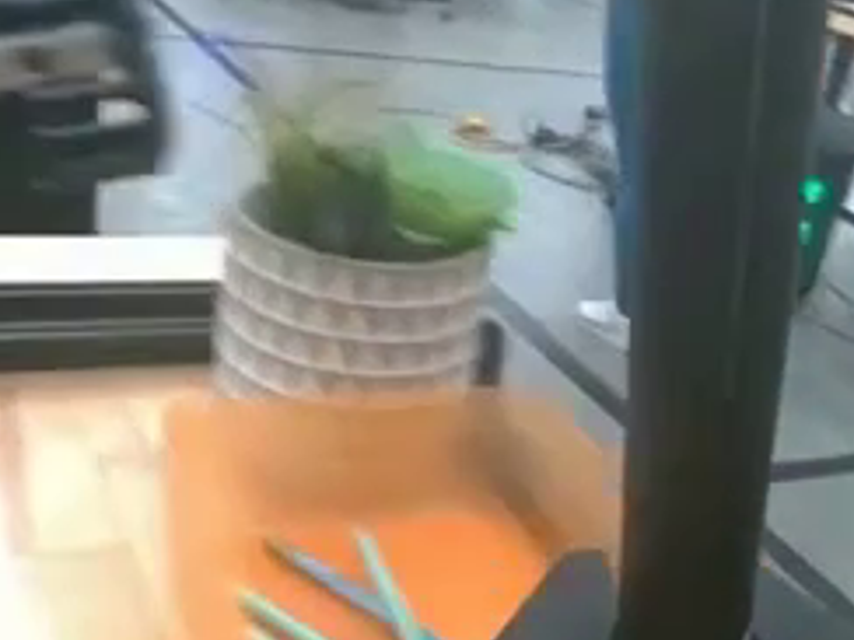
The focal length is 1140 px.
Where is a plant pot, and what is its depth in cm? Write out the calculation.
Pixel: (330, 330)
Opposite edges: (221, 295), (479, 321)
Apparent span = √((479 − 221)² + (321 − 295)²) = 259 px
True span ≈ 12.8 cm
Depth = focal length × true span / apparent span = 1140 × 12.8 / 259 = 56.3 cm
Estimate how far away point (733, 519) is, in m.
0.08
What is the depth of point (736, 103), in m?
0.07
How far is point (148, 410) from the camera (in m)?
0.62
